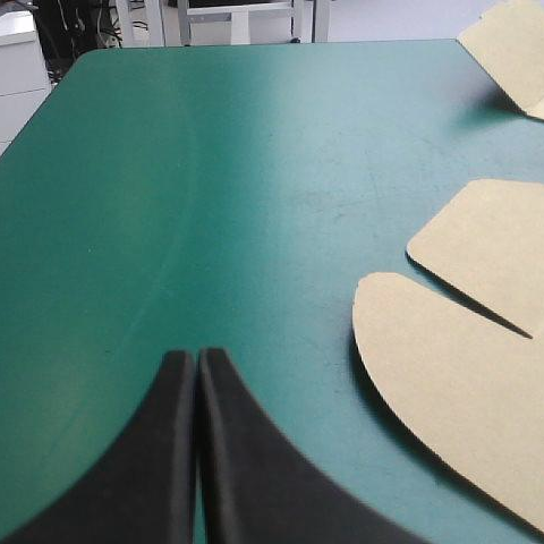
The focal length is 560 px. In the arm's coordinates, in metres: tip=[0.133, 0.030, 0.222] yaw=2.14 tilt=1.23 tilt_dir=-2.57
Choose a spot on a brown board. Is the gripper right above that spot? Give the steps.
Brown board: pixel (468, 374)
Going straight down, the gripper lands: below the picture
Error right in the picture ≈ 0.149 m
Error up in the picture ≈ 0.116 m
Picture right, in the arm's axes = (cos(yaw), sin(yaw)) = (cos(2.14), sin(2.14)) = (-0.539, 0.842)
Picture up, in the arm's axes = (-sin(yaw), cos(yaw)) = (-0.842, -0.539)
Move = error right × picture right + error up × picture up = 0.149 × (-0.539, 0.842) + 0.116 × (-0.842, -0.539) = (-0.178, 0.063) m
Target = tip + move = (0.133, 0.030) + (-0.178, 0.063) = (-0.045, 0.093) m
Distance to move = √((-0.178)² + 0.063²) = 0.189 m
Lined up (within 0.02 m)? 0.189 ≥ 0.02, so no
